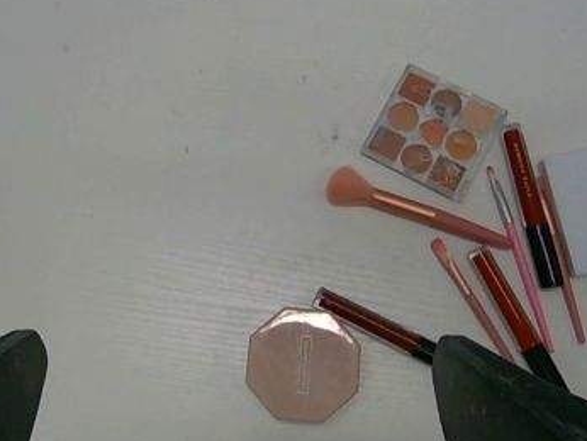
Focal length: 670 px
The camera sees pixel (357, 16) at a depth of 45 centimetres.
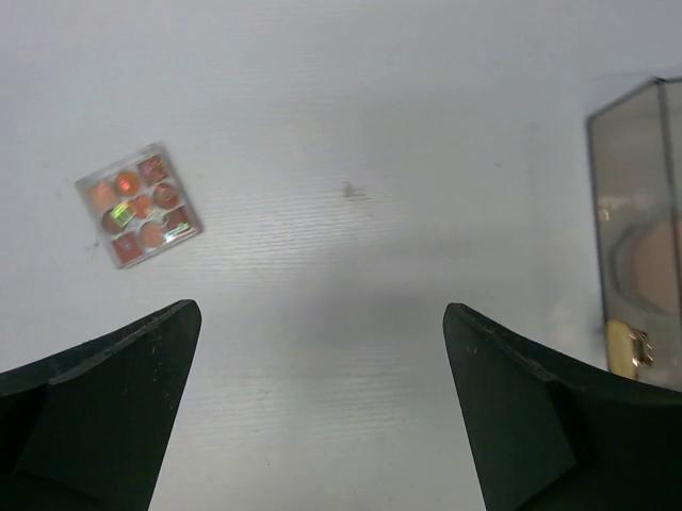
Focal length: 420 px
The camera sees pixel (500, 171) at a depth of 30 centimetres.
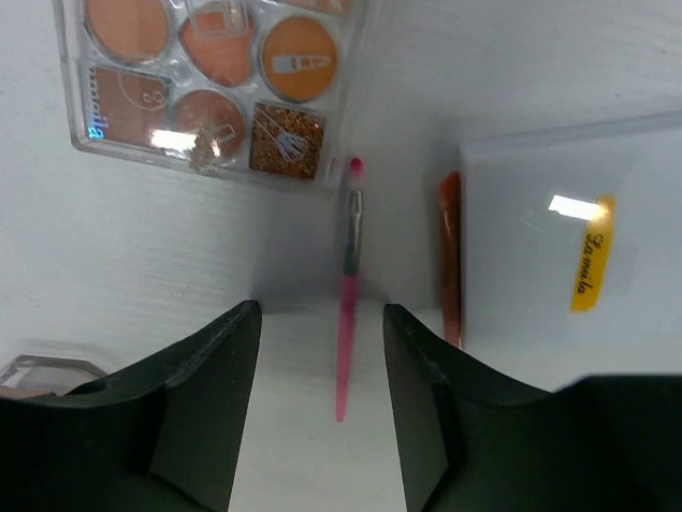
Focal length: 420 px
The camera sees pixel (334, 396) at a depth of 18 centimetres.
